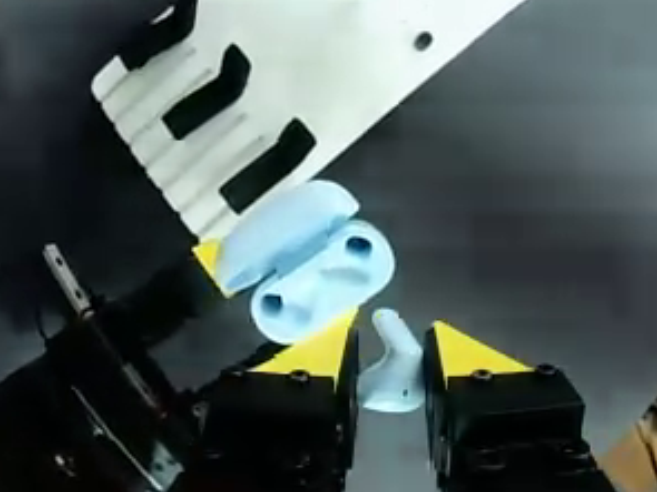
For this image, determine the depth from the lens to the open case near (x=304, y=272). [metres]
Roughly 0.148 metres.

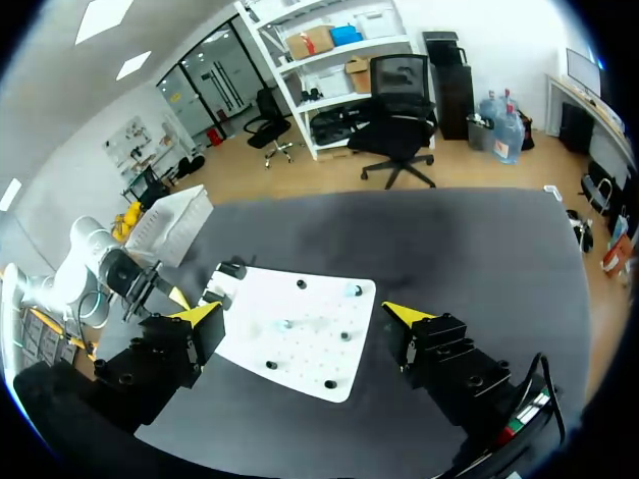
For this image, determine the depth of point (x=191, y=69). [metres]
Roughly 2.702 metres.

